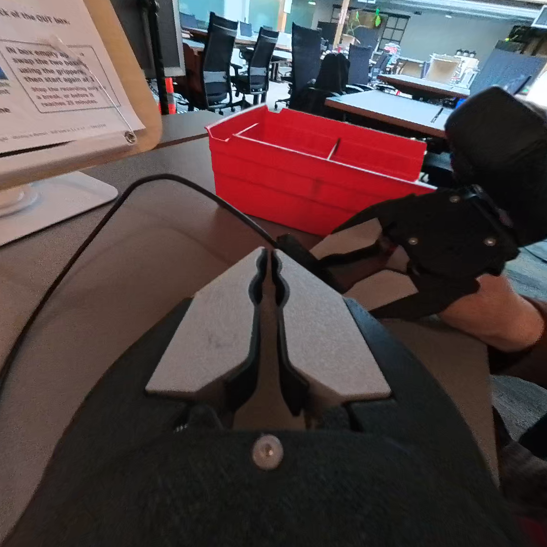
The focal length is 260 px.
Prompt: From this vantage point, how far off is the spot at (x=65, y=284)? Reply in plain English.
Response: In this image, the depth of the spot at (x=65, y=284) is roughly 9.1 in.

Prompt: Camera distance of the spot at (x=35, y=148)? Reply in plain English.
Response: Looking through the camera, the spot at (x=35, y=148) is about 8.5 in away.

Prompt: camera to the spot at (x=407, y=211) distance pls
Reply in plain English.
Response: From where the picture was taken, the spot at (x=407, y=211) is about 7.7 in away.

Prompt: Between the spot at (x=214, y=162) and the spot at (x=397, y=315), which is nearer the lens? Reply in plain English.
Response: Between the spot at (x=397, y=315) and the spot at (x=214, y=162), the one more in the foreground is the spot at (x=397, y=315).

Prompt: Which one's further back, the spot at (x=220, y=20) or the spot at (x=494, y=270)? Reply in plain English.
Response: Seen from the camera, of the spot at (x=220, y=20) and the spot at (x=494, y=270) the further one is the spot at (x=220, y=20).

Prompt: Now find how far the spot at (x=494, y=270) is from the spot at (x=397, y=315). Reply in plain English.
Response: The real-world distance between the spot at (x=397, y=315) and the spot at (x=494, y=270) is approximately 2.5 in.

